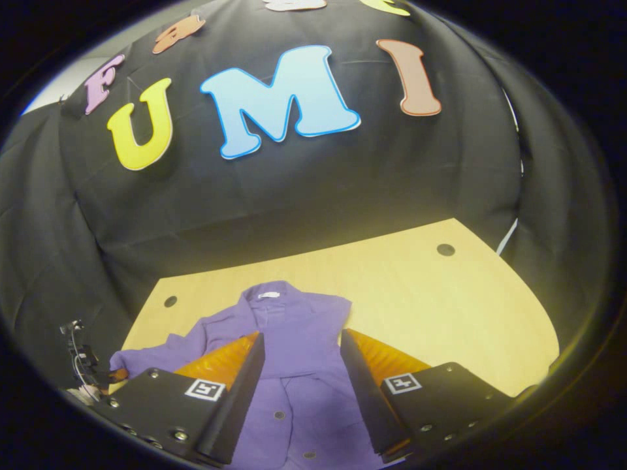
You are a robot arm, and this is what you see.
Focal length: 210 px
> Where in the image can you see the purple garment?
(295, 326)
> Work out how far the surface at (231, 230) is from the camera's viewpoint.
The surface at (231, 230) sits about 23.6 inches away.
